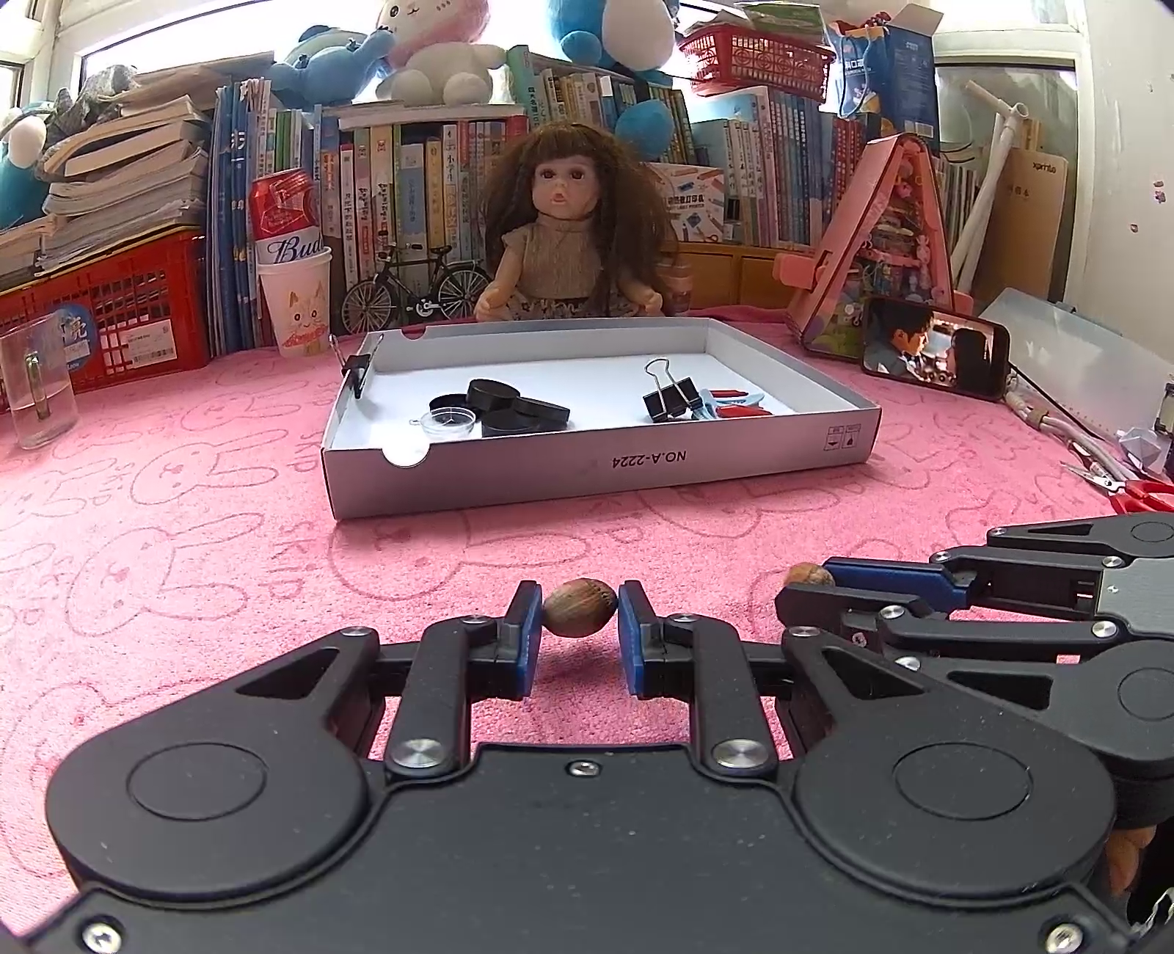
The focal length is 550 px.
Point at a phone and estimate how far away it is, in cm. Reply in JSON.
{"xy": [936, 353], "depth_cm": 45.5}
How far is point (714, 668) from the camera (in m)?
0.084
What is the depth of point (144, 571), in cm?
18.6
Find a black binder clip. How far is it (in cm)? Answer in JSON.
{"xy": [670, 401], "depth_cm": 34.5}
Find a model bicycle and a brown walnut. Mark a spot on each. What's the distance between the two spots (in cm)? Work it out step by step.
Model bicycle: at (419, 287), depth ≈ 56.7 cm
Brown walnut: at (580, 610), depth ≈ 15.4 cm
Gap in the image plane ≈ 29.8 cm
Depth gap = 56.7 − 15.4 = 41.3 cm
Total distance = √(gap in the image plane² + depth gap²) = √(29.8² + 41.3²) = 50.9 cm
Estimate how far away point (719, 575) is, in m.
0.211
